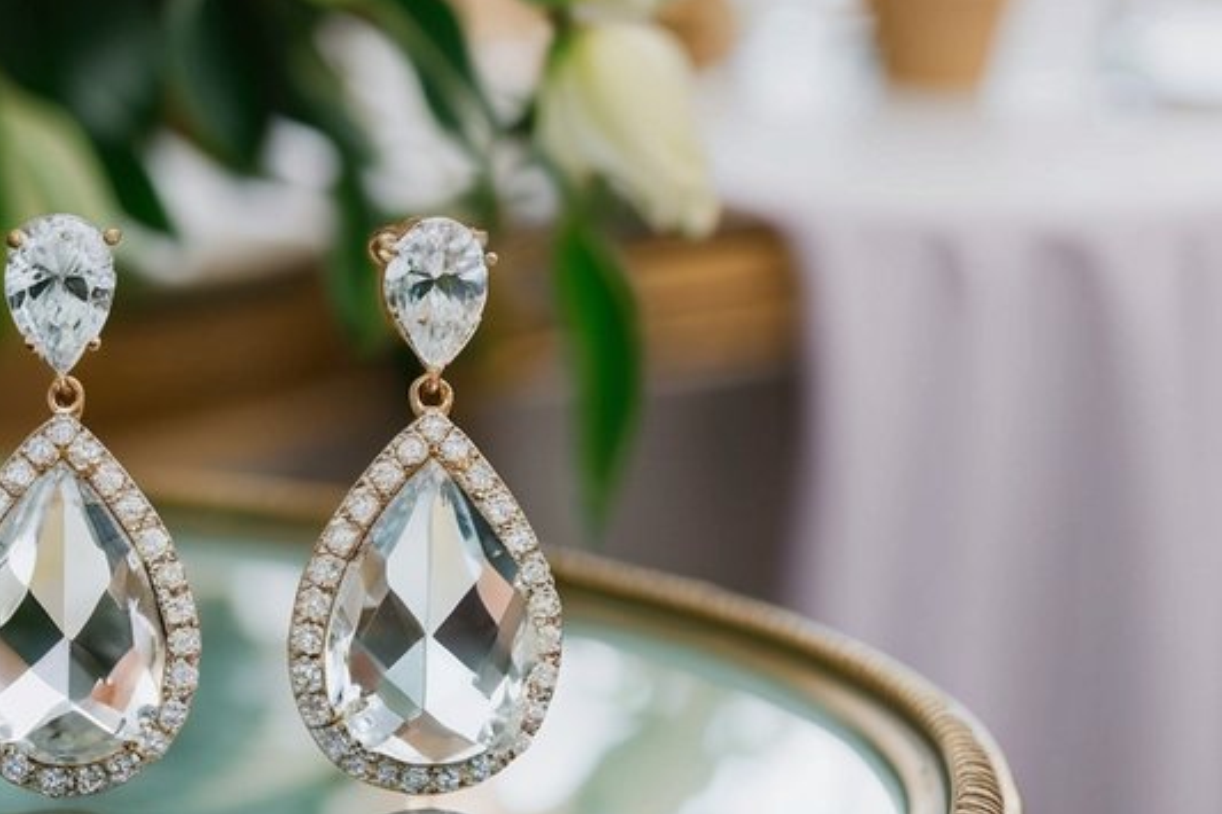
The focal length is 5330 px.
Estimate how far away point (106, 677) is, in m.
0.383
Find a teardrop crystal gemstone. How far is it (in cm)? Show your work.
Pixel: (60, 629)
Edge pixels: (58, 464), (63, 764)
Size in pixels = √((63 - 58)² + (764 - 464)²) = 300 px
Real size ≈ 2.2 cm
Distance = focal length · real size / size in pixels = 5330 · 2.2 / 300 = 39.1 cm
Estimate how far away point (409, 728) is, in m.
0.387
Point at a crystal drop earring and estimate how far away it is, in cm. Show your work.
Pixel: (63, 569)
Edge pixels: (58, 218), (63, 792)
Size in pixels = √((63 - 58)² + (792 - 218)²) = 574 px
Real size ≈ 4.1 cm
Distance = focal length · real size / size in pixels = 5330 · 4.1 / 574 = 38.1 cm
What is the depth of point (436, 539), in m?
0.384
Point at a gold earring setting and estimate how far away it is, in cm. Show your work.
Pixel: (429, 569)
Edge pixels: (418, 792), (441, 218)
Size in pixels = √((441 - 418)² + (792 - 218)²) = 574 px
Real size ≈ 4.2 cm
Distance = focal length · real size / size in pixels = 5330 · 4.2 / 574 = 39.0 cm
